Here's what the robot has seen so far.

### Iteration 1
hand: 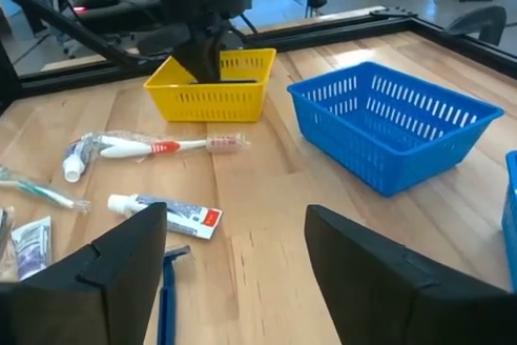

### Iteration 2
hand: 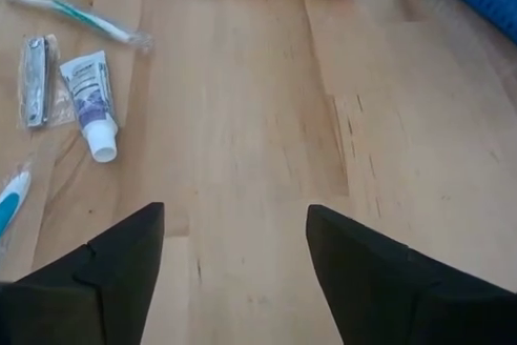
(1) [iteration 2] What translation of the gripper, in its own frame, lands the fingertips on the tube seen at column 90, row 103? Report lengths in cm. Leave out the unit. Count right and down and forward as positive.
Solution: -8.8, -1.1, 12.3
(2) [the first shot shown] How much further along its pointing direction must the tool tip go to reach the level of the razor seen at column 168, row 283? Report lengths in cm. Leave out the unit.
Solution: 10.5
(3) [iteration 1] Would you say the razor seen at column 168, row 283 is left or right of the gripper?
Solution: left
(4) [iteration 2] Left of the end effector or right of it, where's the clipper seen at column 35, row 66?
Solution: left
